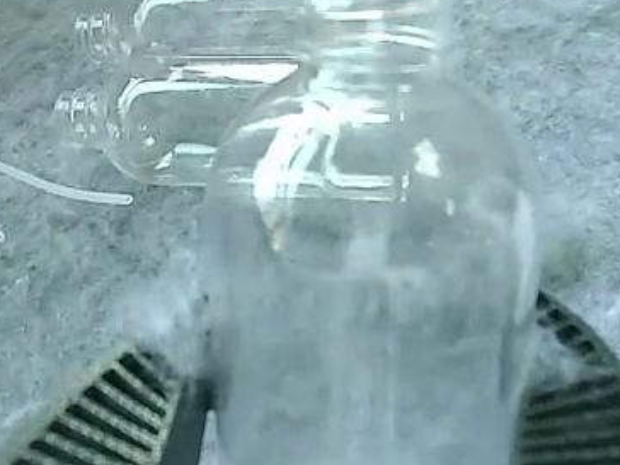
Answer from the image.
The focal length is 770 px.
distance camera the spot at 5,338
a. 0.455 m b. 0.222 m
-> b.
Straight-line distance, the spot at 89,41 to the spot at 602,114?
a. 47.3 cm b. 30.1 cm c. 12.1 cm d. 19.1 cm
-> d.
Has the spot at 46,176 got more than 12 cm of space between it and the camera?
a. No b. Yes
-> b.
